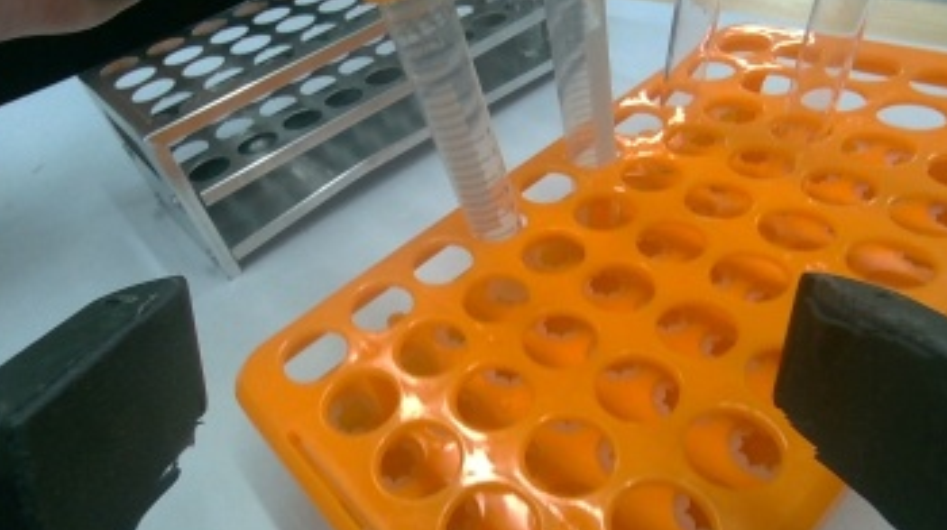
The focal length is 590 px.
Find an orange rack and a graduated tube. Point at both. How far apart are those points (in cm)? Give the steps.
Orange rack: pixel (520, 420), depth: about 12.8 cm
Graduated tube: pixel (574, 60), depth: about 16.9 cm
Difference in the image plane: about 9.7 cm
Depth difference = 16.9 - 12.8 = 4.1 cm
Total distance = sqrt(difference in the image plane^2 + depth difference^2) = sqrt(9.7^2 + 4.1^2) = 10.5 cm
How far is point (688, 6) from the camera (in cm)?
18.6
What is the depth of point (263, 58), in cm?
24.2
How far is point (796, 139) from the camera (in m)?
0.18
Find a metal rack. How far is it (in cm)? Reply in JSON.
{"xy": [266, 133], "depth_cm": 26.0}
